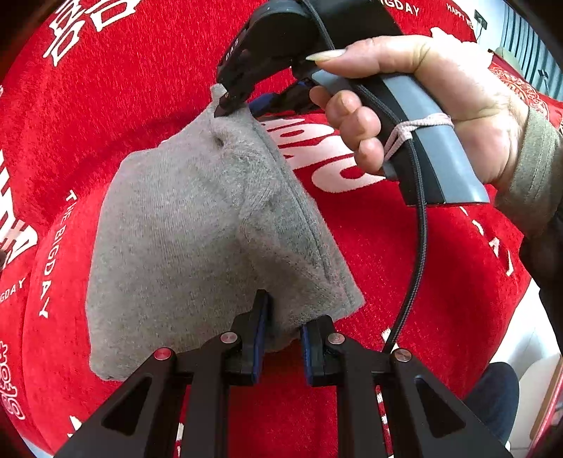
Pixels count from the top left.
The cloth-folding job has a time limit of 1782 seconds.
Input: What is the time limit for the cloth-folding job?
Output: 1782 seconds
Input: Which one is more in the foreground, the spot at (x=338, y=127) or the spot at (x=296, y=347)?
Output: The spot at (x=338, y=127).
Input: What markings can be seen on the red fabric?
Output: The red fabric has white lettering on it.
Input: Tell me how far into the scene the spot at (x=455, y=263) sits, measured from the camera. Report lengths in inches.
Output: Depth: 6.8 inches.
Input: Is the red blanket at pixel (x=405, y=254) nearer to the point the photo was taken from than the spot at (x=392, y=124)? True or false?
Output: False
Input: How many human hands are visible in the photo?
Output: One hand
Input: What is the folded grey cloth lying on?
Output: The red fabric
